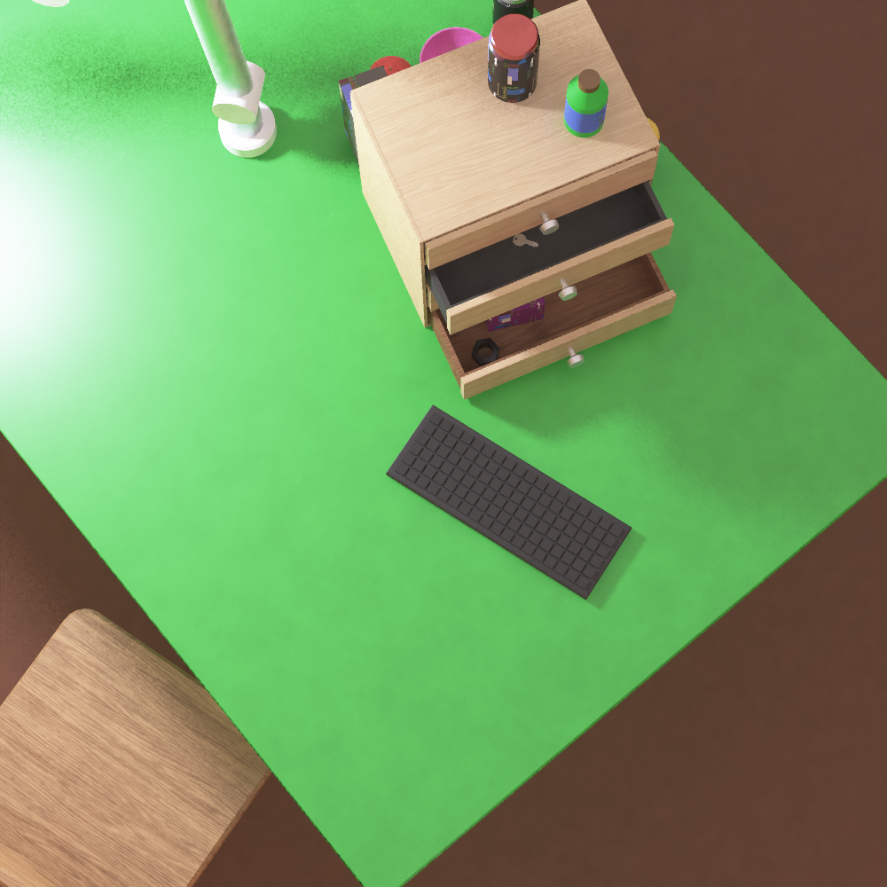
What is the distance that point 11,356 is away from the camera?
299.3 cm

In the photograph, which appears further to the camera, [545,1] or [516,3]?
[545,1]

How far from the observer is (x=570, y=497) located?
114.34 inches

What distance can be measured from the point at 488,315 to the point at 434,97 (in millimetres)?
322

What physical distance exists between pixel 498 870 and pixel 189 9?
172.9 centimetres

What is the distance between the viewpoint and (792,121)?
401.3 centimetres

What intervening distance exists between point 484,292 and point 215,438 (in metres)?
0.497

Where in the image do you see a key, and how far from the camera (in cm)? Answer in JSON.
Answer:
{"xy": [523, 241], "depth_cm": 284.2}

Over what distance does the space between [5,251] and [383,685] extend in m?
0.918

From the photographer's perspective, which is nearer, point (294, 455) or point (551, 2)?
point (294, 455)

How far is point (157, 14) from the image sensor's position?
3159mm

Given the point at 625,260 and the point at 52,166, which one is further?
the point at 52,166

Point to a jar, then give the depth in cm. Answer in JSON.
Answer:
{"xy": [513, 58], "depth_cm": 259.9}

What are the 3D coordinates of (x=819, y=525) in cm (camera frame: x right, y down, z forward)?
(56.7, 12.4, 290.2)

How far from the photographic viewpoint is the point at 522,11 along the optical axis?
305.6 centimetres

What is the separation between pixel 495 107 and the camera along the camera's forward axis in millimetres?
2725

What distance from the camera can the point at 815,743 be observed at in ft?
11.961

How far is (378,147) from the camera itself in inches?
106.64

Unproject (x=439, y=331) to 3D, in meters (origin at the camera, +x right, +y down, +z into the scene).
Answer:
(-0.006, -0.171, 2.924)
